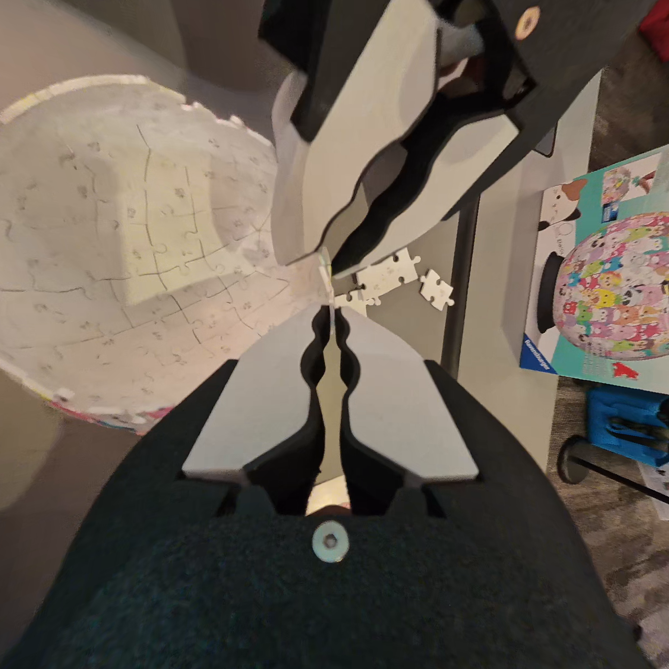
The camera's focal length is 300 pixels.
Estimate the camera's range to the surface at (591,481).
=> 160.0 cm
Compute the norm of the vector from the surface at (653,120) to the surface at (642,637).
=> 315.9 cm
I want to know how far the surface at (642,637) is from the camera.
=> 195.9 cm
